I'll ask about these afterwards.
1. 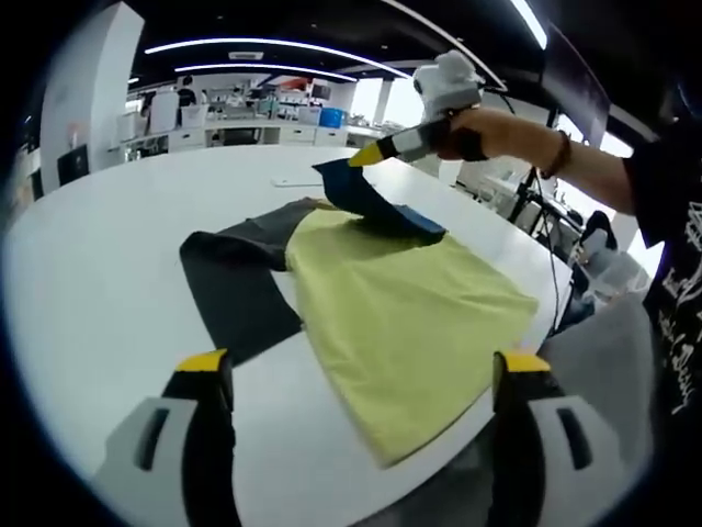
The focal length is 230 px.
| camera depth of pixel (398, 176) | 834 millimetres |
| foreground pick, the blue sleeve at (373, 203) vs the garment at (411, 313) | The garment |
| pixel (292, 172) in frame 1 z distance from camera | 615 millimetres |
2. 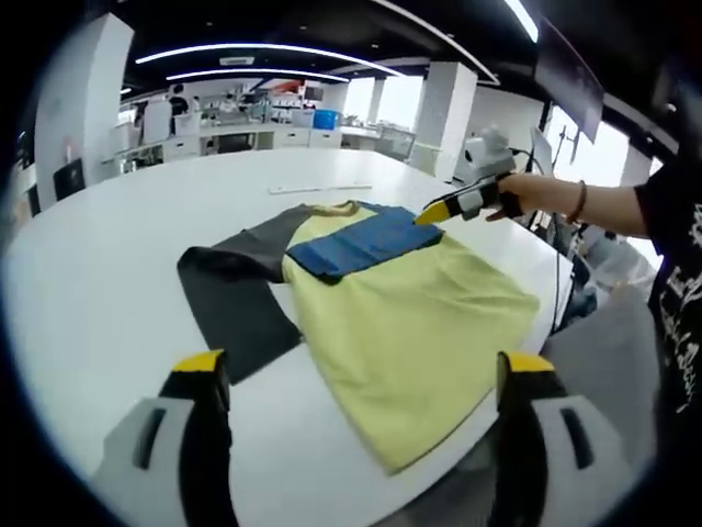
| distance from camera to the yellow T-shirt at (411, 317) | 263 millimetres |
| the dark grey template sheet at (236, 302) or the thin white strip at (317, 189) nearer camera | The dark grey template sheet |
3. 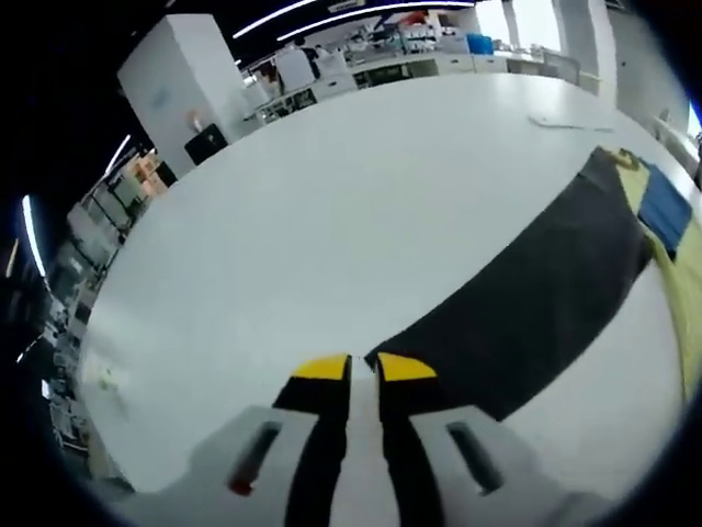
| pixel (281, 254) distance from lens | 244 millimetres |
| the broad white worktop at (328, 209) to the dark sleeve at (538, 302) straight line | 236 millimetres |
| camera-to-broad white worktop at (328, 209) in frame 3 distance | 269 millimetres |
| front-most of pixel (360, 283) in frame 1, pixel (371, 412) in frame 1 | Pixel (371, 412) in frame 1 |
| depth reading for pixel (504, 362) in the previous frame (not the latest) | 91 millimetres |
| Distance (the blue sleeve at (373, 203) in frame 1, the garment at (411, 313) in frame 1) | 174 millimetres |
